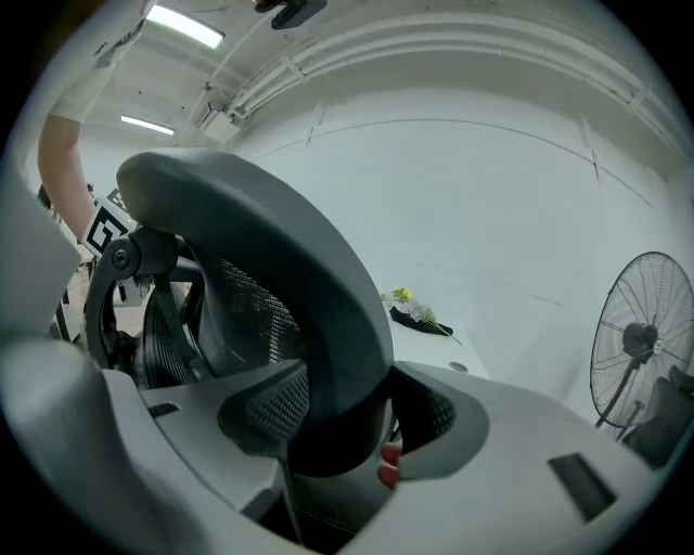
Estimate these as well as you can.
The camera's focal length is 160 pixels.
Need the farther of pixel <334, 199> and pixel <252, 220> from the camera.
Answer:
pixel <334, 199>
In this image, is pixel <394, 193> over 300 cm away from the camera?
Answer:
no
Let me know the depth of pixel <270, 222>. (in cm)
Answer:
around 7.9 cm
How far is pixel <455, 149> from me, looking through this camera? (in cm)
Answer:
around 89.3 cm
